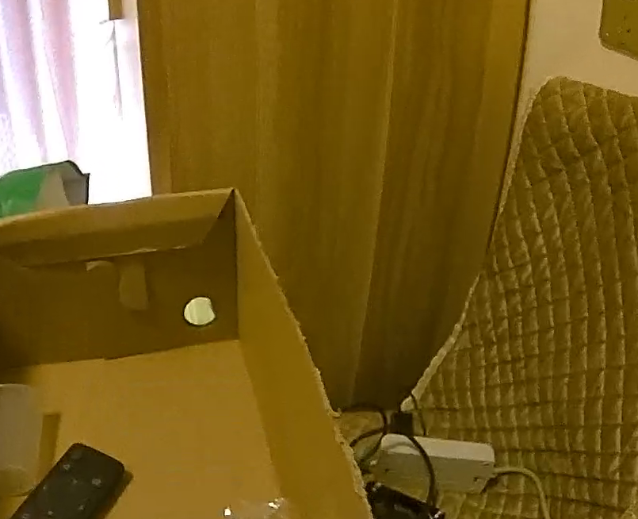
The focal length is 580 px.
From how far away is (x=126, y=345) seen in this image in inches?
16.68

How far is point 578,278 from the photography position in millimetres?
620

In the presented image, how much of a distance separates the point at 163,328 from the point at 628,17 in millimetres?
594

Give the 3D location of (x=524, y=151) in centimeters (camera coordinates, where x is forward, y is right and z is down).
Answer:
(69.5, 25.3, -14.0)

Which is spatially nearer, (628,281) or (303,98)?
(628,281)

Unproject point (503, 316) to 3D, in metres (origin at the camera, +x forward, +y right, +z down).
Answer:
(0.743, 0.240, 0.064)

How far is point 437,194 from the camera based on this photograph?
82.9cm

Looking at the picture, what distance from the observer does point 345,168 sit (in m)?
0.76

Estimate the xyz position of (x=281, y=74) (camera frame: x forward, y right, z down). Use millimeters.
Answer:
(672, -36, -217)

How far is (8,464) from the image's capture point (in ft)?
0.99

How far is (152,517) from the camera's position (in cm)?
31.0

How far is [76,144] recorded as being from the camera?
139.8cm

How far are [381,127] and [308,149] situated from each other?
0.10 meters

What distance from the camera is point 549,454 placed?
0.63 m

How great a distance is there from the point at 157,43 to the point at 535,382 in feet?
1.89

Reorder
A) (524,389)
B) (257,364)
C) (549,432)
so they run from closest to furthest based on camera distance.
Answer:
(257,364) < (549,432) < (524,389)

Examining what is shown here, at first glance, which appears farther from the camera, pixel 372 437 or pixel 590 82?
pixel 372 437

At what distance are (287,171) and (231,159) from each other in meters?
0.07

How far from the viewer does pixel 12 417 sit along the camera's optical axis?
0.33 meters

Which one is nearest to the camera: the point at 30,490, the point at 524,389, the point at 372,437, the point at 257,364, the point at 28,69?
the point at 30,490

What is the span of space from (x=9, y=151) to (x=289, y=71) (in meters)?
1.00

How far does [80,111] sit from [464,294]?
998 mm

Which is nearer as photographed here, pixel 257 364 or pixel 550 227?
pixel 257 364
